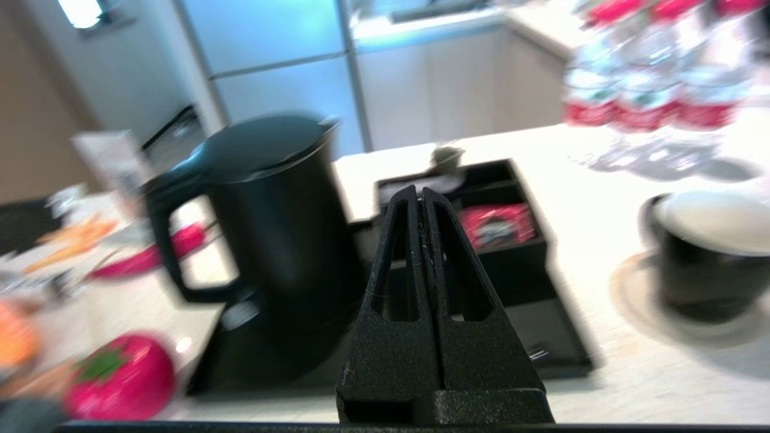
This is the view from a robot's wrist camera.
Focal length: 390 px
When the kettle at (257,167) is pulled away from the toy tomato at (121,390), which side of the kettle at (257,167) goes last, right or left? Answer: left
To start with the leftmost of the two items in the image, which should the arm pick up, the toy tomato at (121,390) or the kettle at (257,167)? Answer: the toy tomato
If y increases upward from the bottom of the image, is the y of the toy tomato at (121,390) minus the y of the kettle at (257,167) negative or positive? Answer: negative
